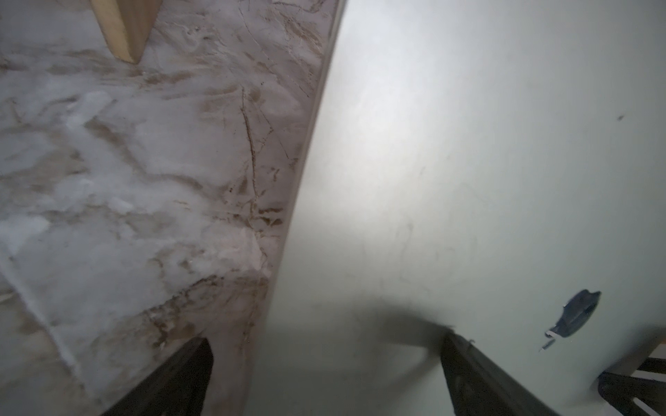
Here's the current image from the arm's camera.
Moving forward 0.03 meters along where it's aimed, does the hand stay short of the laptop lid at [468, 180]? no
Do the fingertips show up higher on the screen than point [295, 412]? yes
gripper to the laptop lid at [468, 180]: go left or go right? right
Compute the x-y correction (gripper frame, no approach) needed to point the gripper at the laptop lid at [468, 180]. right 0.047 meters, then up 0.063 meters
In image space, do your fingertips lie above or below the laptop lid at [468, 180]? below
